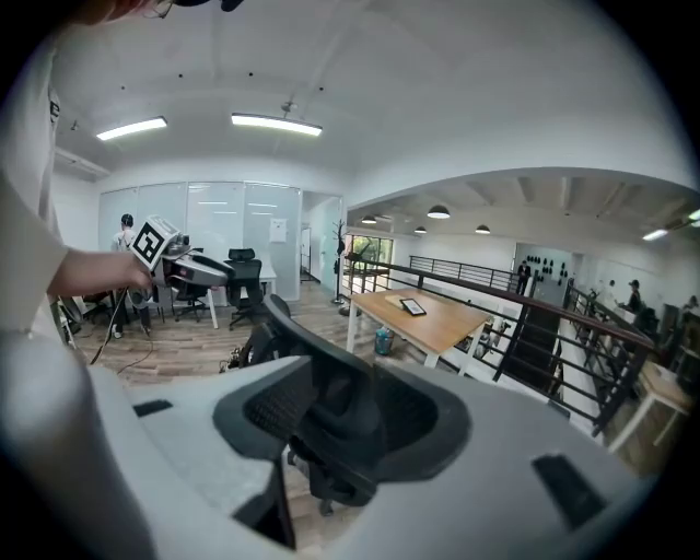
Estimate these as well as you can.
1. Looking at this photo, what's the depth of pixel 318,243, in meters? Answer in a sentence.
Its depth is about 4.91 m.
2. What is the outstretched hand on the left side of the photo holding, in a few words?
A device with a patterned marker cube
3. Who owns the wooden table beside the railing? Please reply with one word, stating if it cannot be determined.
Unknown
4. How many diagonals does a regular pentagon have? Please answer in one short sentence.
A regular pentagon has five diagonals.
5. Order the desk at 427,318 and pixel 277,158 by distance to the camera: which is closest? Answer in a sentence.
The desk at 427,318 is nearer.
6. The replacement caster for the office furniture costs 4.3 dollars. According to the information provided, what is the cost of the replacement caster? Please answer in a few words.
4.3 dollars
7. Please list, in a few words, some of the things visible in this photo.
Chairs, tables, railing, ceiling lights, people
